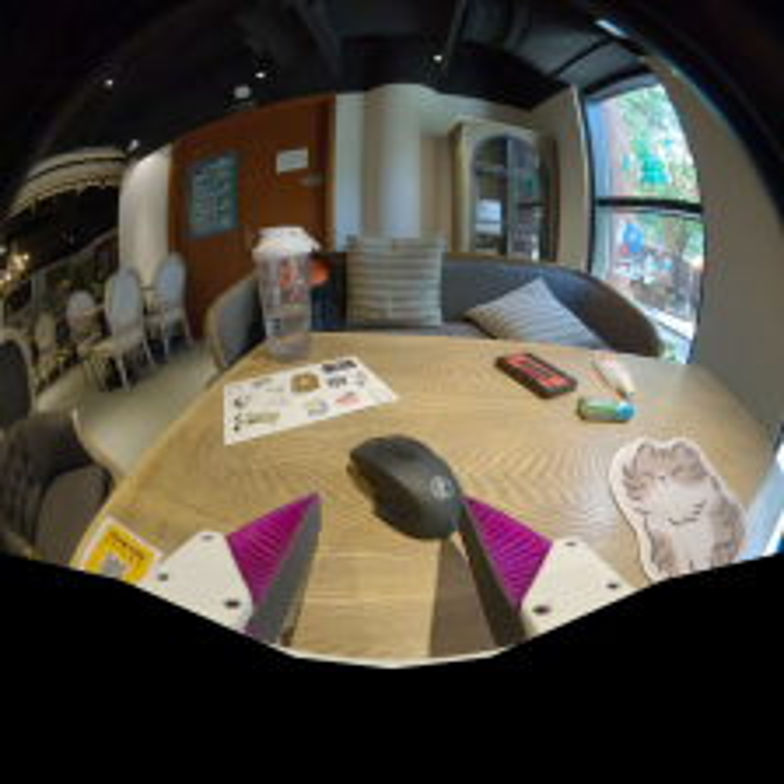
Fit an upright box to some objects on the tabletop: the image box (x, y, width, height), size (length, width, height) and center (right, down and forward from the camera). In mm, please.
- black computer mouse: [350, 434, 112, 105]; [98, 51, 40]; [12, 75, 238] mm

